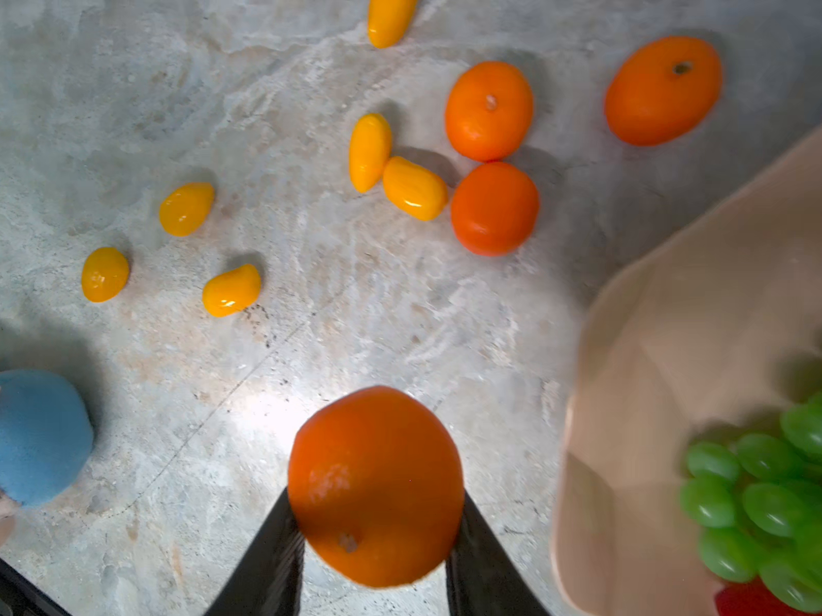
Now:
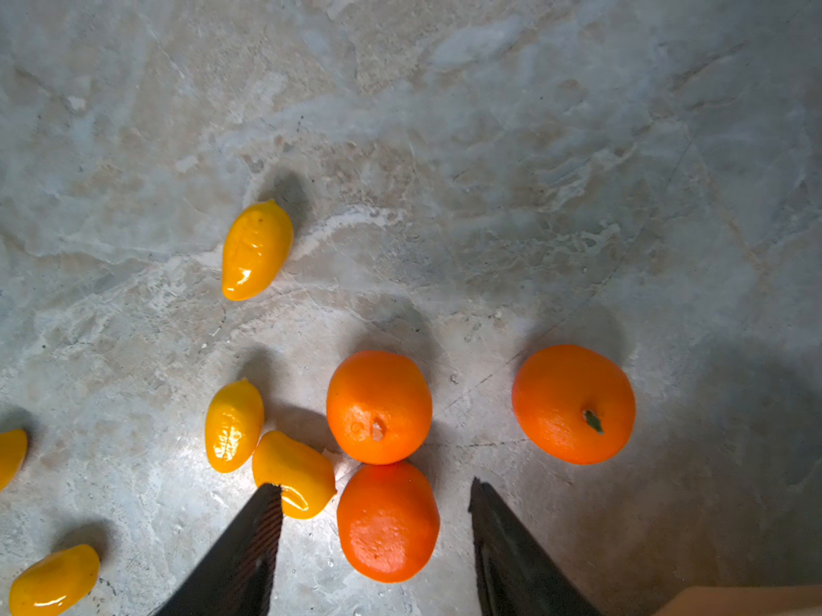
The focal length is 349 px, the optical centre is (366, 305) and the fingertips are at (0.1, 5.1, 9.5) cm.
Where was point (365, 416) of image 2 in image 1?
[479, 93]
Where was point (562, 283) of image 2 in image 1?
[649, 10]
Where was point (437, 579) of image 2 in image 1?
[533, 295]
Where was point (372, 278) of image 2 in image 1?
[479, 31]
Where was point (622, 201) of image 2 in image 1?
out of view
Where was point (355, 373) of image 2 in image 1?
[471, 75]
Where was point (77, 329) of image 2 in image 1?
[253, 105]
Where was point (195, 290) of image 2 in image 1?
[339, 62]
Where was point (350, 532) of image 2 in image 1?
[462, 213]
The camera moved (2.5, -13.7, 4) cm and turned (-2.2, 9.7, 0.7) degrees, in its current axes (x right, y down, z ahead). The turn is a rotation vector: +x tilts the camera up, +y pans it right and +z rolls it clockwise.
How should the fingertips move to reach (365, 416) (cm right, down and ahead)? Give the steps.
In image 1: (479, 93)
Lens distortion: small, but non-square pixels can throw off triangulation
Depth by eye ≈ 13.0 cm
Right of the camera ≈ 0.0 cm
Down from the camera ≈ 3.9 cm
From the fingertips = (right, down, depth) - fingertips = (0.0, 3.9, 13.0) - (0.1, 5.1, 9.5) = (-0.1, -1.2, 3.5) cm
Is that point where the fingertips would close? no
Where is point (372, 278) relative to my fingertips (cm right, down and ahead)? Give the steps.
In image 1: (479, 31)
Lens distortion: small, but non-square pixels can throw off triangulation
Depth by eye ≈ 15.3 cm
Right of the camera = (x - centre x) · depth / focal length = (372 - 366) · 15.3 / 349 = 0.3 cm
Down from the camera = (y - centre y) · depth / focal length = (278 - 305) · 15.3 / 349 = -1.2 cm
From the fingertips = (right, down, depth) - fingertips = (0.3, -1.2, 15.3) - (0.1, 5.1, 9.5) = (0.2, -6.3, 5.8) cm
Is that point where the fingertips would close? no
